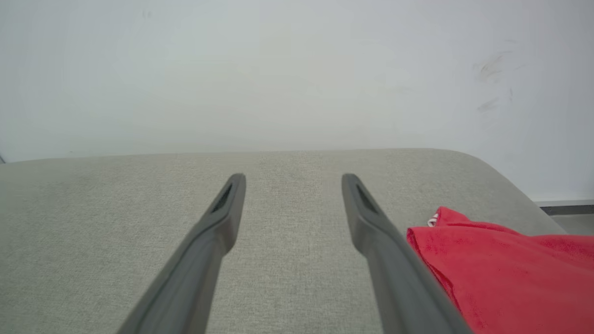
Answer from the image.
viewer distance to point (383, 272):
67 millimetres.
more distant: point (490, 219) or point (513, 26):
Point (513, 26).
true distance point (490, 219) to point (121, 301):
422 millimetres.
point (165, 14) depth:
483 millimetres.
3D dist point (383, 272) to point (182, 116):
642 millimetres.
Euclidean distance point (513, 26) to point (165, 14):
724 millimetres.
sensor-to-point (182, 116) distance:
602 millimetres.
